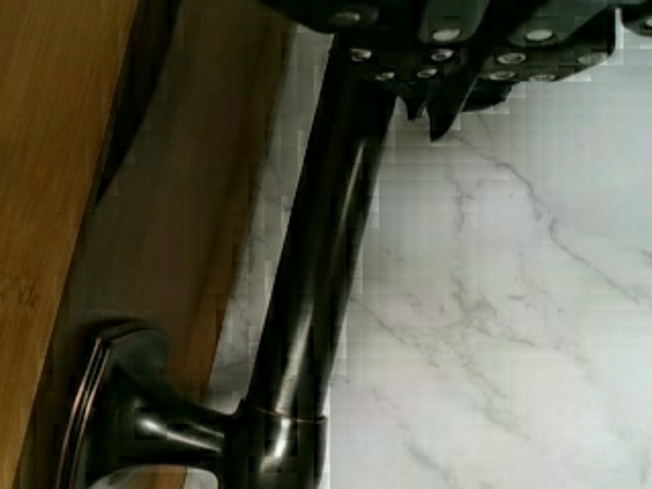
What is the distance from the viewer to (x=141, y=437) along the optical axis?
0.145 meters

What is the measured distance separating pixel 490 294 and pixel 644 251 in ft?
0.190

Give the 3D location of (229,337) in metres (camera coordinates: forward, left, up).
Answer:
(0.248, 0.038, -0.037)

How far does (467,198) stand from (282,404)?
13.5 centimetres

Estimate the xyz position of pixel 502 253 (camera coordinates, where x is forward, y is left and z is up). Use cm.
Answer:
(24.4, -6.7, -0.3)

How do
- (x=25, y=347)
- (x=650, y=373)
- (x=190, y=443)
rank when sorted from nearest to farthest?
(x=25, y=347) < (x=190, y=443) < (x=650, y=373)

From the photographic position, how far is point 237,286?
9.86 inches

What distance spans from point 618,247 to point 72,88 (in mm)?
201

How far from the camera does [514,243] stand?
0.244 meters

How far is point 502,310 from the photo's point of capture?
24.2 centimetres

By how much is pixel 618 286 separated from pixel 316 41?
0.151 meters

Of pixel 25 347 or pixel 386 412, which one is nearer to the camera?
pixel 25 347

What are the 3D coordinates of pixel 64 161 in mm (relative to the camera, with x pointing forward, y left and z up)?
(120, 51, 16)

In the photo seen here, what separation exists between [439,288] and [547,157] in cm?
6.5

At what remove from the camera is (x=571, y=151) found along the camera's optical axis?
9.69 inches

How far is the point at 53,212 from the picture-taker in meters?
0.120

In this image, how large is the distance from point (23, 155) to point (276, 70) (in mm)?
146

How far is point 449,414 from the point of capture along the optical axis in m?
0.240

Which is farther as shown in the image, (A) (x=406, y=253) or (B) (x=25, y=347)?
(A) (x=406, y=253)

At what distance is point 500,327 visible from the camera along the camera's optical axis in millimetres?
241

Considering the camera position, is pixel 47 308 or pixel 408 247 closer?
pixel 47 308

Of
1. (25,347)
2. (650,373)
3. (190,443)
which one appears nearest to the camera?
(25,347)

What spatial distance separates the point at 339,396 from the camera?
0.245 metres
